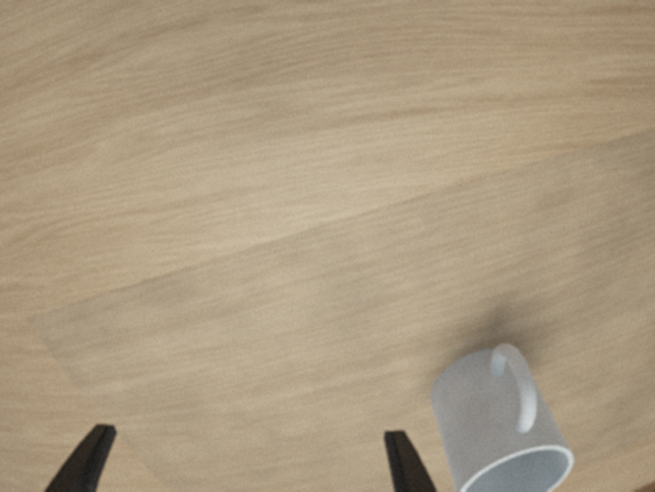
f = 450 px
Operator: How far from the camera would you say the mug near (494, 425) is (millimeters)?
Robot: 254 mm
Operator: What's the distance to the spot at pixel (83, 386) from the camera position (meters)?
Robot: 0.317 m
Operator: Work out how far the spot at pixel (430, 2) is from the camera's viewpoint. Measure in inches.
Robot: 8.0 in
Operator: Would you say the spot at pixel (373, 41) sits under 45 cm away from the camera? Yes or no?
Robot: yes
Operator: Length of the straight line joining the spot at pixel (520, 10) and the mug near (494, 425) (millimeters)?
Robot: 245 mm
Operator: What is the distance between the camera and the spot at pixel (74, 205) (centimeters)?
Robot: 24.5 cm
